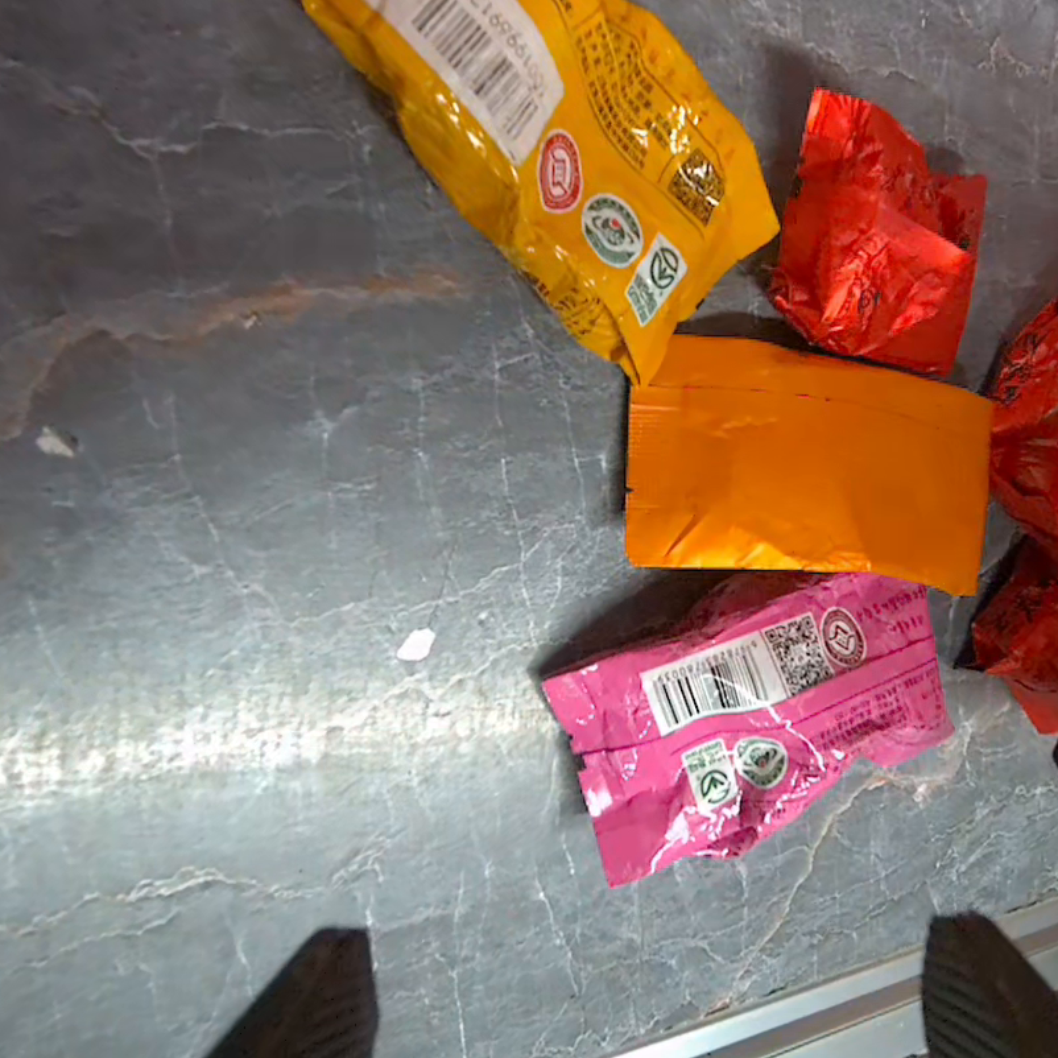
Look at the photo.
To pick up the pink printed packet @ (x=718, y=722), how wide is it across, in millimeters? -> 54mm
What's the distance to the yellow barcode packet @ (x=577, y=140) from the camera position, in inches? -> 7.1in
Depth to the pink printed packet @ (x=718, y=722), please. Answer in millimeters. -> 218mm
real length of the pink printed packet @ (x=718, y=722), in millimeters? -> 107mm
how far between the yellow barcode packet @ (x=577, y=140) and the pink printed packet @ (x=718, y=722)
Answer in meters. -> 0.130m
